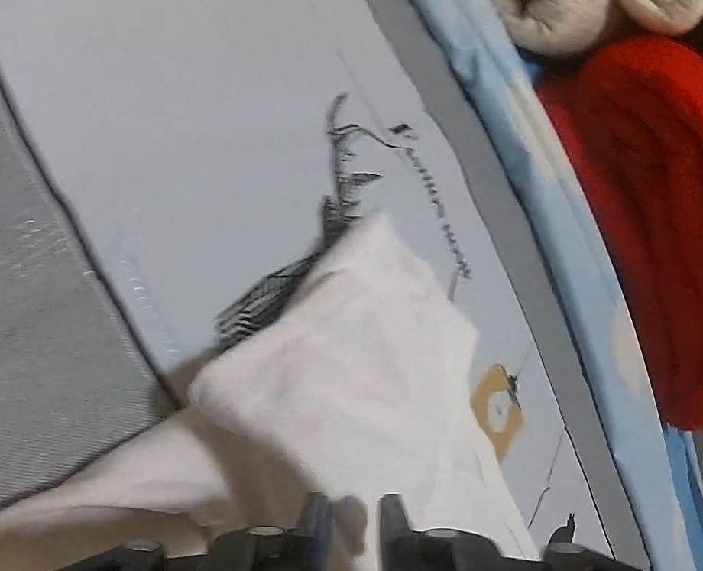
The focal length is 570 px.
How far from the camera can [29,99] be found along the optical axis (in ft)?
0.642

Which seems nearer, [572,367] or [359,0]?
[359,0]

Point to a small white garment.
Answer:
[358,348]

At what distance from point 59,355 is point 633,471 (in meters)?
0.651

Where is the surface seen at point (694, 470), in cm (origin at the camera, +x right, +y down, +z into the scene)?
(67.1, 33.6, 91.9)

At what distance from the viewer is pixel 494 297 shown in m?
0.442

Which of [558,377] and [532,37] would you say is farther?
[532,37]

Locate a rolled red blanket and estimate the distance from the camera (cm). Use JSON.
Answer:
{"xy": [679, 225], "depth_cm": 63.0}

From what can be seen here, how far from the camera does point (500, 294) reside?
1.488 feet

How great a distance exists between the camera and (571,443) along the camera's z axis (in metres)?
0.501

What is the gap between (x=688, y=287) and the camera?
656 millimetres

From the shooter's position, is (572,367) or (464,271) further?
(572,367)

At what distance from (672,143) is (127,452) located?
65.8 cm

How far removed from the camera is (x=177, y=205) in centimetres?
24.0

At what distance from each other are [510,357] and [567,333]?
152 mm

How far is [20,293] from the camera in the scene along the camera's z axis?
0.177 metres

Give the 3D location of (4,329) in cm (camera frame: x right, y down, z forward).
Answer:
(-11.9, 1.1, 16.9)

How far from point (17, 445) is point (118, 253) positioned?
0.277 ft

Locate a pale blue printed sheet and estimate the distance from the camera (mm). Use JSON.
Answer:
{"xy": [190, 88], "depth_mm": 262}

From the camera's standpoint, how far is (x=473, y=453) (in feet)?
1.169
